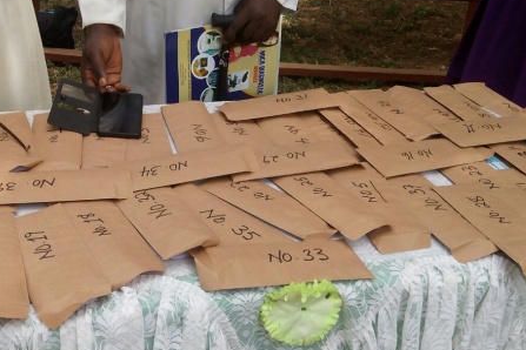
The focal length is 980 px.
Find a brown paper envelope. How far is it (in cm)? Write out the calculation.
Position in the image: (277, 264)
Endpoints: (197, 267), (361, 262)
Size in pixels = √((361 − 197)² + (267 − 262)²) = 164 px
Physical size ≈ 21.4 cm
Distance = focal length × physical size ÷ size in pixels = 980 × 21.4 ÷ 164 = 127.9 cm
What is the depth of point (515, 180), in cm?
146.4
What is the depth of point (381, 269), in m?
1.30
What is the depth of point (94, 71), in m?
1.67
